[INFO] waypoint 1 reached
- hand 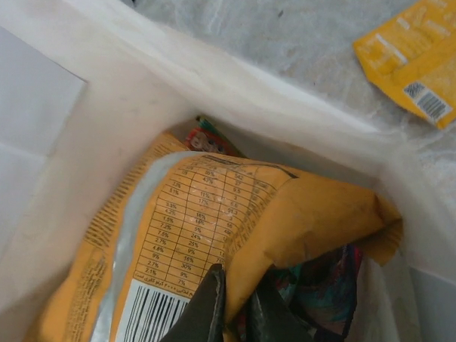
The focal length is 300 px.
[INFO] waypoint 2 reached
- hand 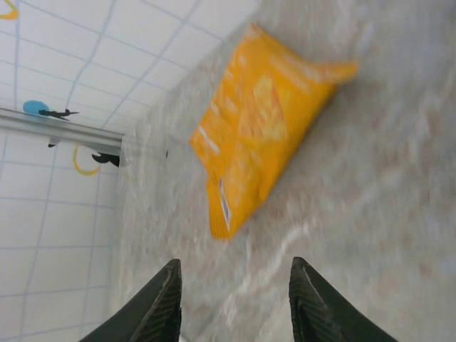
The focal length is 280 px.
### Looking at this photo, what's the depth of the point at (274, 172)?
Maybe 17.9 cm.

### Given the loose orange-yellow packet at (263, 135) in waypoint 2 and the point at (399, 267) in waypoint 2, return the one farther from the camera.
The loose orange-yellow packet at (263, 135) in waypoint 2 is more distant.

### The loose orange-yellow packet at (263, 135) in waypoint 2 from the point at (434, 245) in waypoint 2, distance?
About 10.3 cm apart.

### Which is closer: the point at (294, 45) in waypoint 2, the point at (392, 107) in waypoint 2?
That's the point at (392, 107) in waypoint 2.

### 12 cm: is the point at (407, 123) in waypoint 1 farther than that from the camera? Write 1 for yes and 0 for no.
1

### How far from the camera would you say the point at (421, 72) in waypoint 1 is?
Roughly 28.3 cm from the viewpoint.

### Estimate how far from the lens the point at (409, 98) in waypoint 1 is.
The camera is 28.1 cm from the point at (409, 98) in waypoint 1.

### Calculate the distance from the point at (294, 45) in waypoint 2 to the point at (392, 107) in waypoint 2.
Roughly 9.6 cm.

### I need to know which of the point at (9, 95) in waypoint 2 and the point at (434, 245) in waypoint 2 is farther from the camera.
The point at (9, 95) in waypoint 2 is the farther one.

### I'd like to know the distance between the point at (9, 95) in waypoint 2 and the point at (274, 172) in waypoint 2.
The distance is about 52.5 cm.

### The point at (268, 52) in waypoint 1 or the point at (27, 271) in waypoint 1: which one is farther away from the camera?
I think the point at (268, 52) in waypoint 1.

